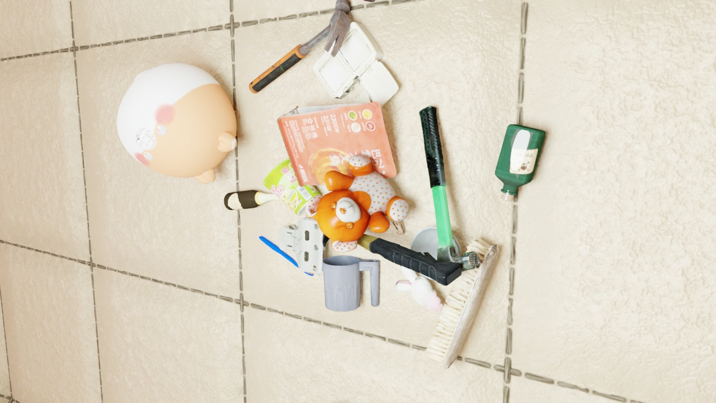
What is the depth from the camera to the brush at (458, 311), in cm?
97.5
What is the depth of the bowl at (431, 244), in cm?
101.1
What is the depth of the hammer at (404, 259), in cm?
97.9
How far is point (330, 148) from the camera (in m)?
1.011
